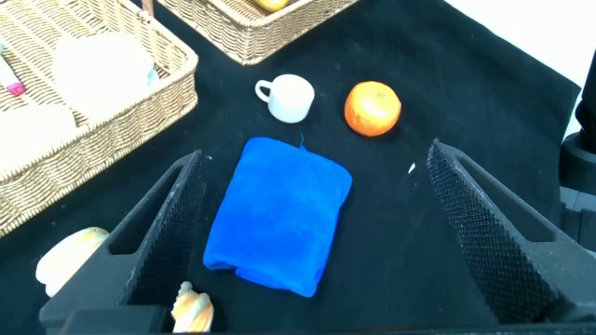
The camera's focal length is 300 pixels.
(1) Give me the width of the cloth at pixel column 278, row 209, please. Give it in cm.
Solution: Roughly 11.7 cm.
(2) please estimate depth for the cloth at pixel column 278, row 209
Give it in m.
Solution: Roughly 0.296 m.
